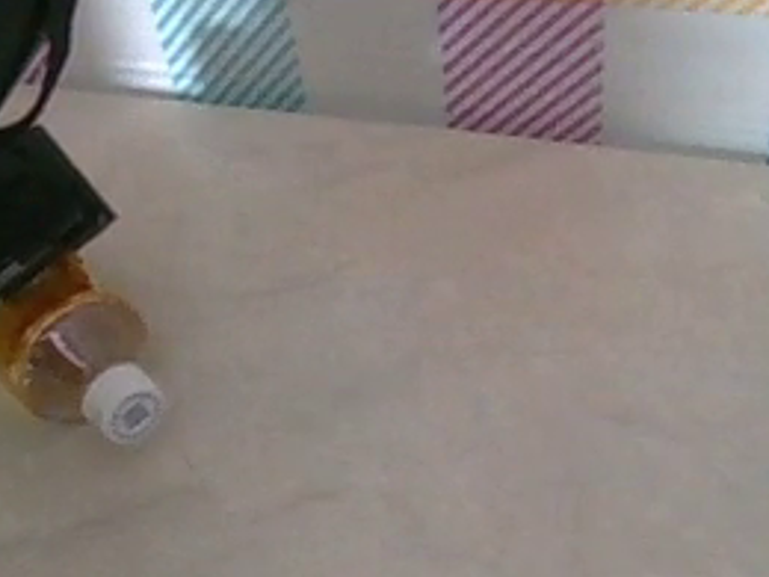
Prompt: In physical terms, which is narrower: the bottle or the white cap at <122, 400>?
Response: the white cap

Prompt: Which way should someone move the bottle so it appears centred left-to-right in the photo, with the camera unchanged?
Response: right

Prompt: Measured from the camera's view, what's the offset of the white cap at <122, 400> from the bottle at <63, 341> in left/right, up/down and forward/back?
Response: 2.9 centimeters to the right, 2.5 centimeters down and 1.6 centimeters back

